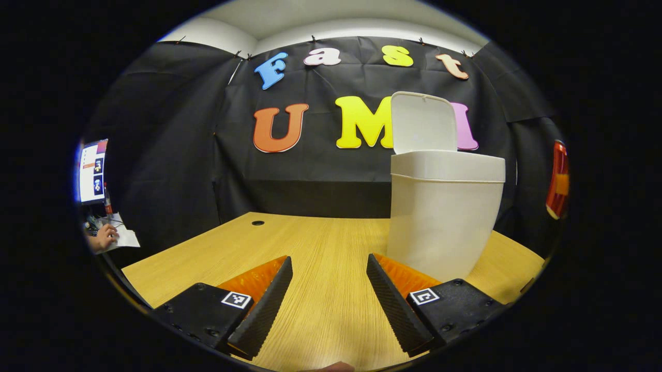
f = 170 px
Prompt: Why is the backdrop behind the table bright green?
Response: The backdrop behind the table is black, not bright green.

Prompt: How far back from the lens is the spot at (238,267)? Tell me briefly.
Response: 11.5 in, roughly.

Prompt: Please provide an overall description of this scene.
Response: A wide-angle view shows a two-fingered gripper with orange and black fingers above a light wooden table, on which a white bin stands with its lid raised. Large colourful letters are mounted on a dark backdrop behind it. A lit screen and part of a person's hand are visible at the left edge.

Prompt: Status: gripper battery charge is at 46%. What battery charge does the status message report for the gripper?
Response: 46%.

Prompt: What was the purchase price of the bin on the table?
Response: The photo cannot show its price.

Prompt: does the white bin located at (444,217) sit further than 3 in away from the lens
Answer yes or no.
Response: Yes.

